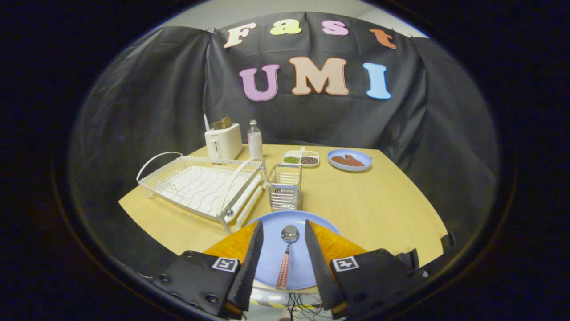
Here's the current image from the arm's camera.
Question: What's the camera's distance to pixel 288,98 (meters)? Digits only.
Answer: 0.806

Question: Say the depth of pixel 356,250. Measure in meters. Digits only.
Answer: 0.081

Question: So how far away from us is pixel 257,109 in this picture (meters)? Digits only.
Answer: 0.886

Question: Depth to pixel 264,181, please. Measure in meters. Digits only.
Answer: 0.463

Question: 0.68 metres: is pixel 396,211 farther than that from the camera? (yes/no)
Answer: No.

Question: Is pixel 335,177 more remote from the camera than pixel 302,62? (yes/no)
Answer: No.

